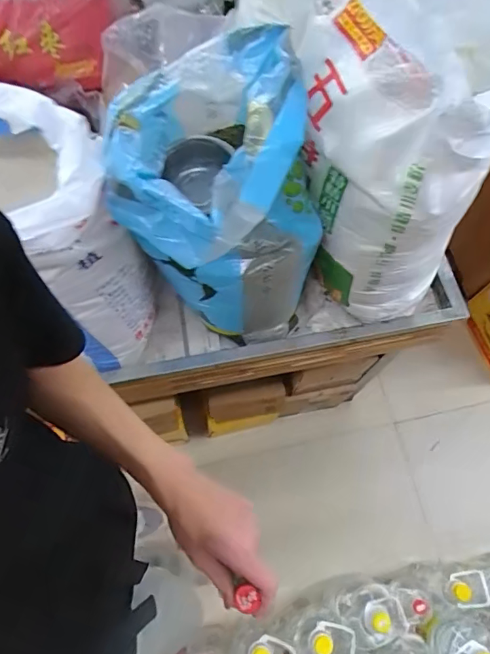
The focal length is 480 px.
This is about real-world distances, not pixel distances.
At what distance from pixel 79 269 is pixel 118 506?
1.164 ft

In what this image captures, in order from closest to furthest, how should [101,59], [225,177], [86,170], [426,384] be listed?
1. [86,170]
2. [225,177]
3. [101,59]
4. [426,384]

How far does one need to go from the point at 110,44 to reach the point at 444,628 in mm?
1606

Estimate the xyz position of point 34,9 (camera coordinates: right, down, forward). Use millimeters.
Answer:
(-407, -614, 931)

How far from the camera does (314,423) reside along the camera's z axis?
5.802 ft

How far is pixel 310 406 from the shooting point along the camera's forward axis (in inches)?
61.74

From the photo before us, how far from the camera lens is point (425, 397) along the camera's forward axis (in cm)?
175.6

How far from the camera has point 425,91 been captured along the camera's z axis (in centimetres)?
58.4

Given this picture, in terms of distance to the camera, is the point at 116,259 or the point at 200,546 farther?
the point at 116,259

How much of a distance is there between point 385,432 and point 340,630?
0.710 metres

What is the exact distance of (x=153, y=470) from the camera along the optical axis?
51.8cm

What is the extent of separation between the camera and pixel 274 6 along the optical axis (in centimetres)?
75.5

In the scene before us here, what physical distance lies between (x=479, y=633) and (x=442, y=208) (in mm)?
1211

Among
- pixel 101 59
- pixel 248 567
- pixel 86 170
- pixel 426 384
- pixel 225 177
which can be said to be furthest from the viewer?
pixel 426 384

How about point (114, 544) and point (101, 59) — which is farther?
point (101, 59)

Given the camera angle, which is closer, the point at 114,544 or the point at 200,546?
the point at 200,546

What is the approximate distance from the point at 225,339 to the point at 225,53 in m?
0.513

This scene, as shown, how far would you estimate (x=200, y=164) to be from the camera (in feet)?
2.605

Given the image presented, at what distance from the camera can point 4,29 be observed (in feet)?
3.166

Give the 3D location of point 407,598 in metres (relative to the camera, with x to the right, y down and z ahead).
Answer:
(0.441, 0.739, 1.310)

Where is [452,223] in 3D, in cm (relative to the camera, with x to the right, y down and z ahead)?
(32.1, -16.0, 74.3)

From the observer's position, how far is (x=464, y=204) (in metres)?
0.708

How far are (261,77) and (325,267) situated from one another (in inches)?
15.20
